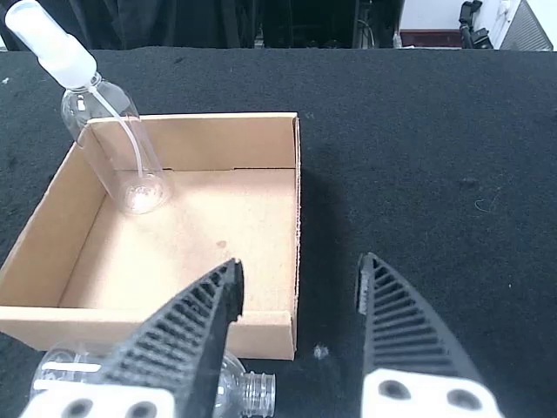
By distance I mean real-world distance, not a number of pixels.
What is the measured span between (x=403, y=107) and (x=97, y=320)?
0.266 metres

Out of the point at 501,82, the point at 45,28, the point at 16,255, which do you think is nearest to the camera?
the point at 45,28

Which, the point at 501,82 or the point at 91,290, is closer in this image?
the point at 91,290

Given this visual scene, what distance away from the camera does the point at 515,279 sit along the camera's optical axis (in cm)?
22.5

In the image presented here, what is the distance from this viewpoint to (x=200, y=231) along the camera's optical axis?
26.1 cm

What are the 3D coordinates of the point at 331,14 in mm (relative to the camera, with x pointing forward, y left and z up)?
(1214, -175, 583)

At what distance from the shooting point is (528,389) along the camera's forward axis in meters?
0.191

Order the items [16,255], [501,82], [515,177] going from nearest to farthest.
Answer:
[16,255]
[515,177]
[501,82]

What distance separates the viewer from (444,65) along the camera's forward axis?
1.139 feet

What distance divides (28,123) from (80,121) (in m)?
0.173

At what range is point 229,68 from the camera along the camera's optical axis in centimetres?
37.1

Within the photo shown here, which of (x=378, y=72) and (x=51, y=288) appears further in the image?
(x=378, y=72)

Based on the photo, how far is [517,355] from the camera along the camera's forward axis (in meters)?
0.201

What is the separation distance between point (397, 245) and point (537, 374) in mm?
95

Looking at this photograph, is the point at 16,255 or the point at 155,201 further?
the point at 155,201

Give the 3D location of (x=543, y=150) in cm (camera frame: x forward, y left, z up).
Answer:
(28.0, -19.1, 3.9)

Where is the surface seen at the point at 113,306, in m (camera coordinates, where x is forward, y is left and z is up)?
(0.234, 0.095, -0.060)

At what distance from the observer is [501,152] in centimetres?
28.2

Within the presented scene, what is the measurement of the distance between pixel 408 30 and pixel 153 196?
1260mm

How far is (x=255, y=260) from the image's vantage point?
9.60 inches

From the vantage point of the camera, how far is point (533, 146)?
28.3 centimetres

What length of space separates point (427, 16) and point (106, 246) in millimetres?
1282

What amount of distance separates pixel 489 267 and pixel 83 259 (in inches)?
9.81
